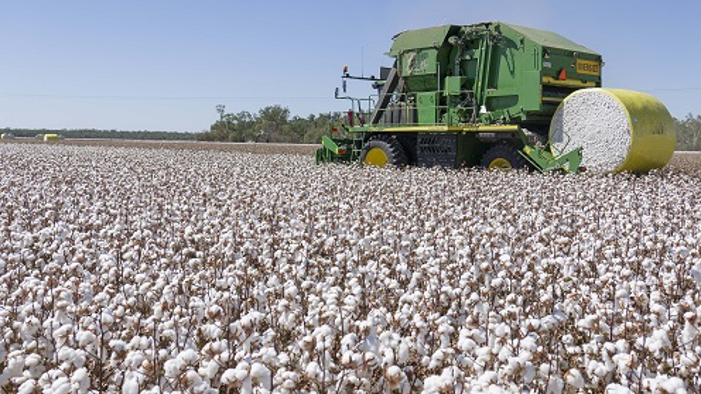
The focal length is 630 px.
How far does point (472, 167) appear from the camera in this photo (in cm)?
1594

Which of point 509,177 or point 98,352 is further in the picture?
point 509,177

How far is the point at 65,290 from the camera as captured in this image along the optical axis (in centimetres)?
436

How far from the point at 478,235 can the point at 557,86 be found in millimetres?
8989

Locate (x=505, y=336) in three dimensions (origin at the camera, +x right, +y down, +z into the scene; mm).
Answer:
(852, 765, 3518)

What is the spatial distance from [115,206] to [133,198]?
120 cm

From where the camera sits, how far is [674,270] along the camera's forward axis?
586cm

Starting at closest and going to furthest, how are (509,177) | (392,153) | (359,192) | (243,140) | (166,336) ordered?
(166,336)
(359,192)
(509,177)
(392,153)
(243,140)

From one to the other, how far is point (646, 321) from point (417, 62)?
45.7 ft

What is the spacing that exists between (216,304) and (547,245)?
4120 millimetres

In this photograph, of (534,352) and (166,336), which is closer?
(534,352)

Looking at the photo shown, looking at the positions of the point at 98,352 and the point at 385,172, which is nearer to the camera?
the point at 98,352

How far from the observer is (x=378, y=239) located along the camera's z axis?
7.36 meters

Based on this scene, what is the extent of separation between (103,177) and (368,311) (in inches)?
503

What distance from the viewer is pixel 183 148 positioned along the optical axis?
1551 inches

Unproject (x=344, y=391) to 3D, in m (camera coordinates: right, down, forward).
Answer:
(-0.03, 1.04, 3.47)

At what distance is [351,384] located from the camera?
11.6 ft

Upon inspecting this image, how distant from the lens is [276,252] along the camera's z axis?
21.5ft

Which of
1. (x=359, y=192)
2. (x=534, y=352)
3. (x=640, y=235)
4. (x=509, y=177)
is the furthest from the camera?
(x=509, y=177)

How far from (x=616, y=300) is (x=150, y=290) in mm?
3757

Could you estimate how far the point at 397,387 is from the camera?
309 cm

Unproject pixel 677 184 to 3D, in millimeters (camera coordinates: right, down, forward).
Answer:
(6579, -257, 12566)

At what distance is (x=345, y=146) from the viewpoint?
64.2 ft
